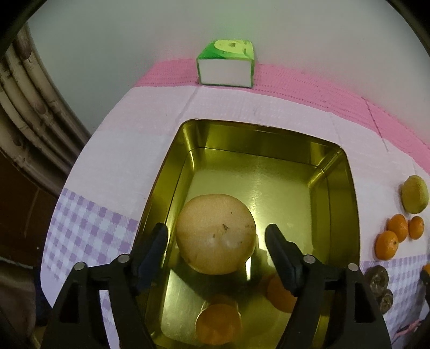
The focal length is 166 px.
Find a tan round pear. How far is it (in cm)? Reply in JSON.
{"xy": [215, 234], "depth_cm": 10.5}
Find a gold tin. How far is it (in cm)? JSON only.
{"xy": [336, 188], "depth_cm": 14.6}
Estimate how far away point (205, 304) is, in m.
0.122
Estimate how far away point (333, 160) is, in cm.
15.0
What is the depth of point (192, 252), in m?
0.106
